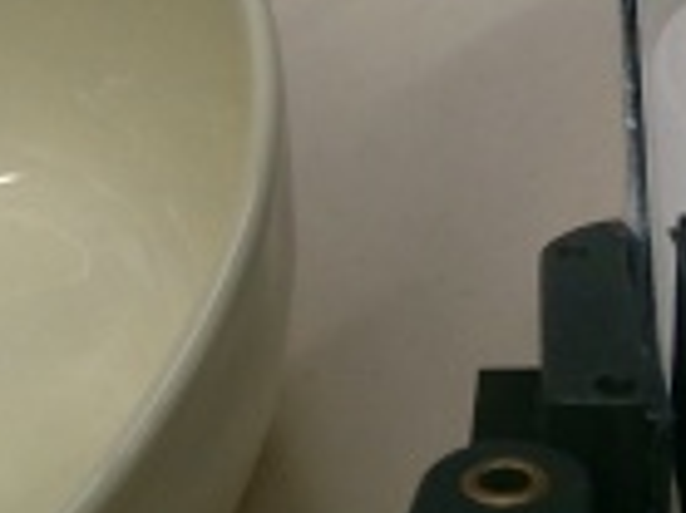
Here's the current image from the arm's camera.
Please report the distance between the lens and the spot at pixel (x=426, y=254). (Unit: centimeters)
16.4

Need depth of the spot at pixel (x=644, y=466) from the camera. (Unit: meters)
0.074

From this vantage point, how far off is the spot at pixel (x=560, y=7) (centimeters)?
18.6

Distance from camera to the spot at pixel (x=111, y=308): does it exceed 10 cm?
Yep.

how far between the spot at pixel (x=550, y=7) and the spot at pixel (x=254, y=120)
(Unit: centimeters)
10.3

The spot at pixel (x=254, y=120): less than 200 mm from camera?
Yep.

